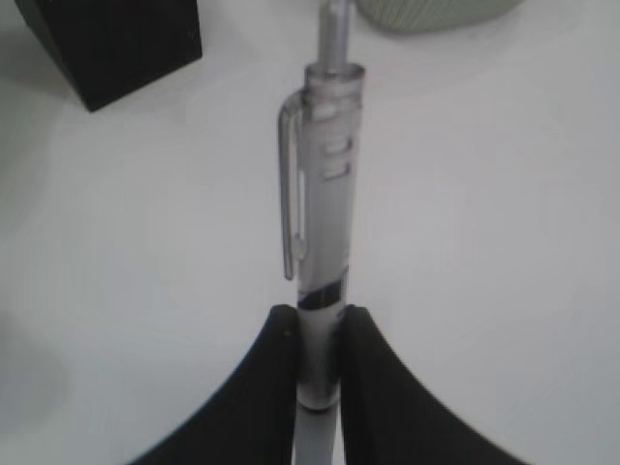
- Could you work out the distance between the pen @ 325,194 and point 209,198?
(1) 0.168 m
(2) 0.328 m
- 1
- I'd like the distance from the camera to point 209,198.
(1) 0.418 m
(2) 0.248 m
(3) 0.704 m
- 2
- Checking: how far is the pen @ 325,194 from my camera right now?
(1) 0.060 m
(2) 0.027 m
(3) 0.089 m
(4) 0.040 m
- 3
- i need the depth for point 450,186
(1) 0.271 m
(2) 0.191 m
(3) 0.135 m
- 1
- Find the distance between point 553,54 and point 601,374.
(1) 0.129 m
(2) 0.203 m
(3) 0.319 m
(4) 0.501 m
- 2
